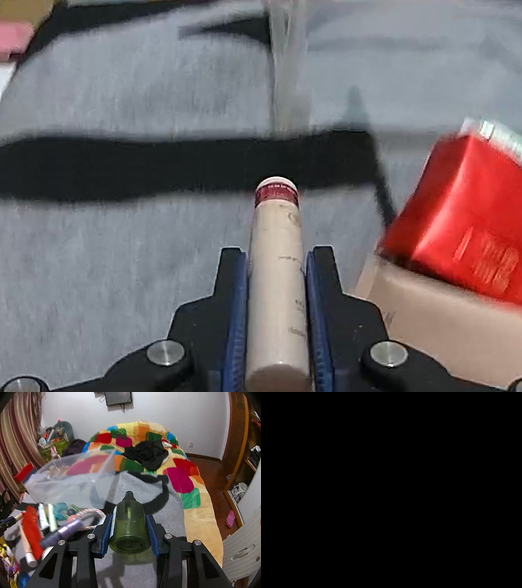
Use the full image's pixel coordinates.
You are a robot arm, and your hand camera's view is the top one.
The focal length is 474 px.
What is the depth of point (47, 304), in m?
0.139
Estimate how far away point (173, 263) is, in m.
0.159
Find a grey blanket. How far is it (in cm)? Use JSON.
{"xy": [126, 140], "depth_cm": 20.0}
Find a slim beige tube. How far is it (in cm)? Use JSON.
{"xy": [276, 285], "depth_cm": 10.0}
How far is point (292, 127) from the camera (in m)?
0.217
